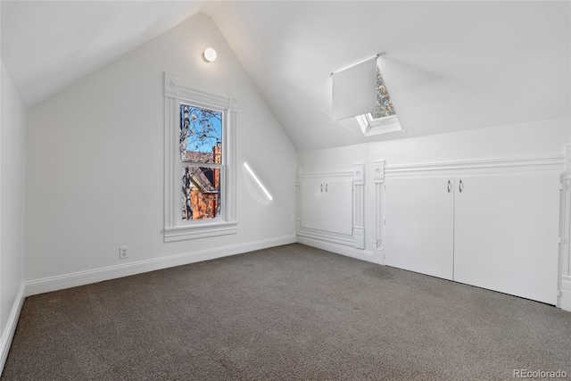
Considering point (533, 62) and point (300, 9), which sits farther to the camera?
point (300, 9)

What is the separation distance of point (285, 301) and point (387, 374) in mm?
1086

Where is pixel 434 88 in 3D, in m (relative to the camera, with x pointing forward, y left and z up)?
(2.66, -1.40, 0.95)

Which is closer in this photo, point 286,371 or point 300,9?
point 286,371

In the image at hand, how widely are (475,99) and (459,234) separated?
1.30 meters

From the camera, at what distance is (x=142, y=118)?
3.14m

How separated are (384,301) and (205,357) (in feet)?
4.97

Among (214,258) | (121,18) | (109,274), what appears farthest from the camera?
(214,258)

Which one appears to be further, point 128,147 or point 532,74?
point 128,147

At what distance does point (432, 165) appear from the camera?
122 inches

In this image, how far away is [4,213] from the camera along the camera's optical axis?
5.50 ft

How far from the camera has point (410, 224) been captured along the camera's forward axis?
3268mm

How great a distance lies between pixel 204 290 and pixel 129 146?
173 cm

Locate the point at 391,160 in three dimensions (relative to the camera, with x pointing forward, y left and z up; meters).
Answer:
(3.47, -1.30, 0.37)

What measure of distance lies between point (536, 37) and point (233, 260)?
3560 mm

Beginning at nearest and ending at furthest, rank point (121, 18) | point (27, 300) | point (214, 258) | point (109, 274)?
1. point (121, 18)
2. point (27, 300)
3. point (109, 274)
4. point (214, 258)

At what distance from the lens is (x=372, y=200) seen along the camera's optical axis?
369cm

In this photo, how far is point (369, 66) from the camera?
9.37 feet

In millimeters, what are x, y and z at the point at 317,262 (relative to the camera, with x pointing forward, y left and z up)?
(3607, -403, -920)

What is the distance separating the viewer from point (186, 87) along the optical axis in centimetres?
347

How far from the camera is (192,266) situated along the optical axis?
11.2ft

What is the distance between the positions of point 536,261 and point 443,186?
0.98m

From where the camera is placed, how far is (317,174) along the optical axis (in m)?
4.46
